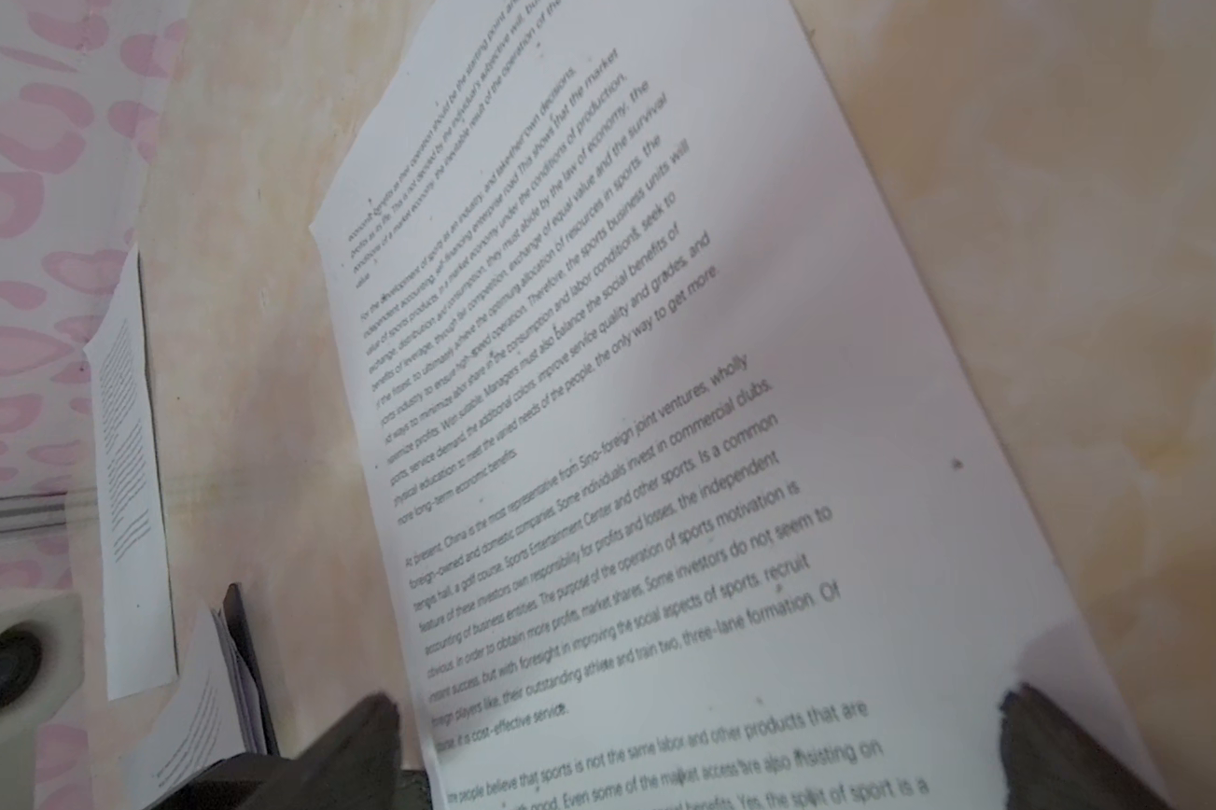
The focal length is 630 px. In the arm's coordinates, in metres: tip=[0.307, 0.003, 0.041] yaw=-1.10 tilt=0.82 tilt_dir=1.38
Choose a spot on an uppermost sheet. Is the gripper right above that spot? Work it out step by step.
Uppermost sheet: pixel (732, 595)
Where the gripper would land: (801, 653)
Error right in the image ≈ -0.016 m
Error up in the image ≈ 0.007 m
Image right, in the arm's axes = (cos(yaw), sin(yaw)) = (cos(-1.10), sin(-1.10)) = (0.454, -0.891)
Image up, in the arm's axes = (-sin(yaw), cos(yaw)) = (0.891, 0.454)
Move = error right × image right + error up × image up = -0.016 × (0.454, -0.891) + 0.007 × (0.891, 0.454) = (-0.001, 0.017) m
New position = tip + move = (0.307, 0.003) + (-0.001, 0.017) = (0.306, 0.020) m
Length of the move = √((-0.001)² + 0.017²) = 0.017 m
Lined up (within 0.02 m)? 0.017 < 0.02, so yes
